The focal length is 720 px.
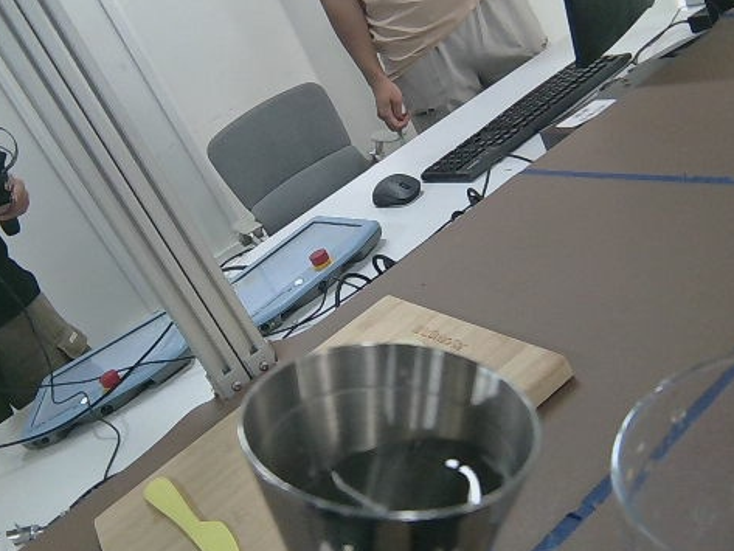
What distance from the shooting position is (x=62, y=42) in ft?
1.88

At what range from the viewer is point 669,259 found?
56.9 cm

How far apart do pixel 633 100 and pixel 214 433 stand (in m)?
0.63

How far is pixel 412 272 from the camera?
0.76 meters

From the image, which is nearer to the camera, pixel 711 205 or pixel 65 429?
pixel 711 205

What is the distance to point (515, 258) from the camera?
680 millimetres

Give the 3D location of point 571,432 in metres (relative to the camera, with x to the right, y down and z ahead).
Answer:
(0.127, 0.097, 0.458)

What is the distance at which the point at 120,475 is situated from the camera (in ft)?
2.19

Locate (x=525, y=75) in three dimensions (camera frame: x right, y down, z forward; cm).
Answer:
(34.4, -43.7, 158.6)

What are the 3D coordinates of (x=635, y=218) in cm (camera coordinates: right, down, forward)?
(23.5, -5.1, 64.5)

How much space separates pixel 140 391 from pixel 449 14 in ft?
3.61

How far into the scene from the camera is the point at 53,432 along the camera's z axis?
3.455 ft

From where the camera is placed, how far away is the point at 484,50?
1.73 m

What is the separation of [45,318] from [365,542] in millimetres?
1536

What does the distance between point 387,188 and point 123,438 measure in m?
0.61

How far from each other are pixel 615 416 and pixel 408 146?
114.1 centimetres

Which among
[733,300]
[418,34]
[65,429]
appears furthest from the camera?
[418,34]

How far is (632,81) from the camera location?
3.437ft

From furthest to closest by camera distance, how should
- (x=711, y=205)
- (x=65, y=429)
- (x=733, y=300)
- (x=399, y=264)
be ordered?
(x=65, y=429) > (x=399, y=264) > (x=711, y=205) > (x=733, y=300)

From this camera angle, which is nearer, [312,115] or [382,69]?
[382,69]

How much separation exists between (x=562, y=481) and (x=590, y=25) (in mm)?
729

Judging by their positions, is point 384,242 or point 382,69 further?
point 382,69

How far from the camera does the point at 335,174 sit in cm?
224.7
